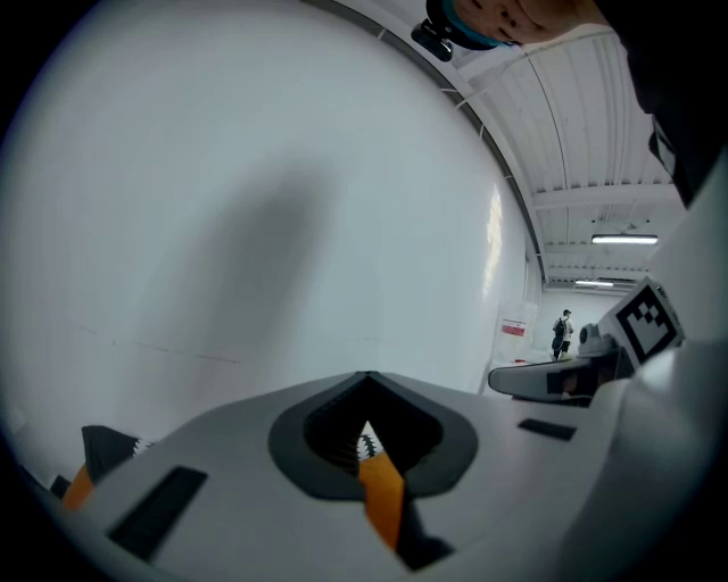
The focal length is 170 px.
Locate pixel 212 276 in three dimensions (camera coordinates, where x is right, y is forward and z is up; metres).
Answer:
(-0.305, 0.276, 0.031)

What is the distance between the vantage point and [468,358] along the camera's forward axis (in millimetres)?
822

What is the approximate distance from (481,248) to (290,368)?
1.054m

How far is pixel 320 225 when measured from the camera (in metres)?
0.388

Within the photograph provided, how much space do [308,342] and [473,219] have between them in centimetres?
96.6

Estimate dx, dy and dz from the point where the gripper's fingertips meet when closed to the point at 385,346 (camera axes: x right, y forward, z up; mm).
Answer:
(56, 398, -113)

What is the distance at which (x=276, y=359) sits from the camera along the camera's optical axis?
35.0cm

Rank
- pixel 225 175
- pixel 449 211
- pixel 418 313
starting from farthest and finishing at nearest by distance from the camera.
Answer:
pixel 449 211, pixel 418 313, pixel 225 175

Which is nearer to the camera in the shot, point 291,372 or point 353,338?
point 291,372

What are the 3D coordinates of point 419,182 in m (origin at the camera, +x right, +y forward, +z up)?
(0.204, 0.556, 0.409)

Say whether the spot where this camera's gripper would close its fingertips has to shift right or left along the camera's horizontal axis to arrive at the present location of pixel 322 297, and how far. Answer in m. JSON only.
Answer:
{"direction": "left", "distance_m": 0.108}

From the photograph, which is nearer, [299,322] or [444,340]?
[299,322]

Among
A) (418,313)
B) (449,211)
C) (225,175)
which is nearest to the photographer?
(225,175)

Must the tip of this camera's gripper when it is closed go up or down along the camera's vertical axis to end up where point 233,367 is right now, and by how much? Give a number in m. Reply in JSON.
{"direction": "down", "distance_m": 0.111}

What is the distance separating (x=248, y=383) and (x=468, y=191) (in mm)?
1196

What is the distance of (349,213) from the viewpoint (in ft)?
1.393

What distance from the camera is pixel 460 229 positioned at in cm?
70.8

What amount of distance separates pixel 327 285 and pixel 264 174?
0.989 ft

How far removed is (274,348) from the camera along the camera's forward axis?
0.348 metres

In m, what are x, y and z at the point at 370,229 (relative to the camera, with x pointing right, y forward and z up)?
(0.017, 0.459, 0.176)

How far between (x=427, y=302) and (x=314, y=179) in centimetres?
52.7

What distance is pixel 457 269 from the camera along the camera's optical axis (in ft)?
2.304

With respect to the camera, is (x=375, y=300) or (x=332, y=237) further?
(x=375, y=300)

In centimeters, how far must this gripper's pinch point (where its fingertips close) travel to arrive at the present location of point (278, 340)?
31.9

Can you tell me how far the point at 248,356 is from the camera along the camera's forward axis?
0.318m

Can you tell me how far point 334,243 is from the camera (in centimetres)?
41.0

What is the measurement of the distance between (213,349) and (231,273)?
0.166 metres
